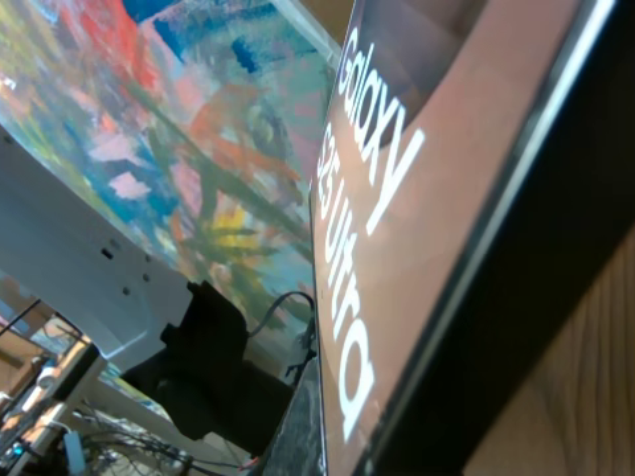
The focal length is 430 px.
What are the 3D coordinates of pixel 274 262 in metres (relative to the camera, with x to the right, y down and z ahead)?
(-0.124, 0.071, 1.266)

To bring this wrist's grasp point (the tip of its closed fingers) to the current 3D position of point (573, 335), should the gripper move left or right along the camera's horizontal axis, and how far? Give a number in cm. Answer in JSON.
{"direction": "right", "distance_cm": 15.4}

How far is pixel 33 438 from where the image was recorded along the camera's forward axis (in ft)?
3.906

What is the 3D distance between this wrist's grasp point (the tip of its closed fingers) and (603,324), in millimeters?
226

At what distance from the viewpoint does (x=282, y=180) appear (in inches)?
39.73

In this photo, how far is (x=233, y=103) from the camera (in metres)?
0.895

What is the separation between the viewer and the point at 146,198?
4.144ft

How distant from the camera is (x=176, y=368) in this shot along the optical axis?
0.986 ft

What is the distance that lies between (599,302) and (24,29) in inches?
46.67

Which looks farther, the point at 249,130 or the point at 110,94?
the point at 110,94

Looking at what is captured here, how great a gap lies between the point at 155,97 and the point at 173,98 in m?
0.050

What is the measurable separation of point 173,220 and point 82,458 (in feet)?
2.241

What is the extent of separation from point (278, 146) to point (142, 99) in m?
0.337

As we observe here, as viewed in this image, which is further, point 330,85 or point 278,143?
point 278,143

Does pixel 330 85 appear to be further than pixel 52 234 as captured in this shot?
Yes

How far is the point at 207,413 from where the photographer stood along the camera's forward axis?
0.317 metres

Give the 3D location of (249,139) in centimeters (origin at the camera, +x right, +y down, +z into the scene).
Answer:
(-14.9, -21.7, 95.2)

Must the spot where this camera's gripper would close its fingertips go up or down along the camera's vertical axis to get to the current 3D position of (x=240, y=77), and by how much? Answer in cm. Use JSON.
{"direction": "up", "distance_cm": 34.9}

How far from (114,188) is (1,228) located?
1131 mm

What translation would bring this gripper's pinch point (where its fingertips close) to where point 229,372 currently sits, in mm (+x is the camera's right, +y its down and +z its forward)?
(-69, 67, 231)

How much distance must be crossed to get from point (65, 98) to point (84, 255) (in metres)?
0.993

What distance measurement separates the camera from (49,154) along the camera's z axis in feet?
4.162

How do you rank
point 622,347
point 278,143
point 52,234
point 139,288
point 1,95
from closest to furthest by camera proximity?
point 622,347 < point 52,234 < point 139,288 < point 278,143 < point 1,95

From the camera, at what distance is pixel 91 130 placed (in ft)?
3.679

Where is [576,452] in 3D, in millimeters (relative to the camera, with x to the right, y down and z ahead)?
(134, 111, 215)

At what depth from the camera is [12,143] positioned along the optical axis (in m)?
0.266

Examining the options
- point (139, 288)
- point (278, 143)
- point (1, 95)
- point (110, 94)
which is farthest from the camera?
point (1, 95)
